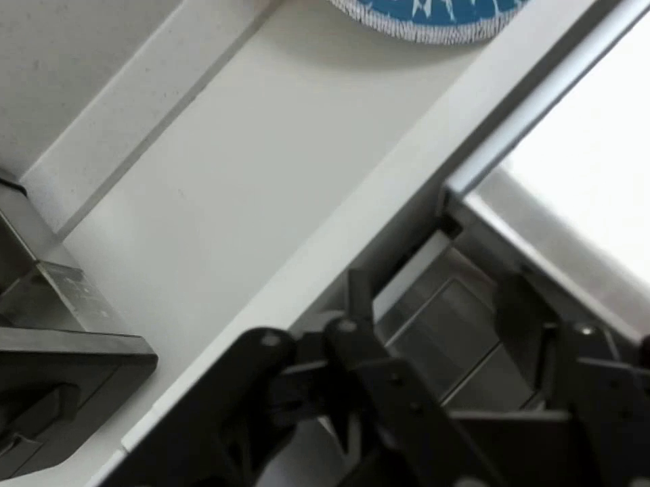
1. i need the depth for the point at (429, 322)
About 18.8 cm
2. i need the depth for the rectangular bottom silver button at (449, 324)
About 18.7 cm
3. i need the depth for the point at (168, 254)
About 62.4 cm
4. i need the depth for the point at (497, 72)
About 19.0 cm
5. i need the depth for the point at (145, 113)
About 66.0 cm
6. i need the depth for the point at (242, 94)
About 64.1 cm
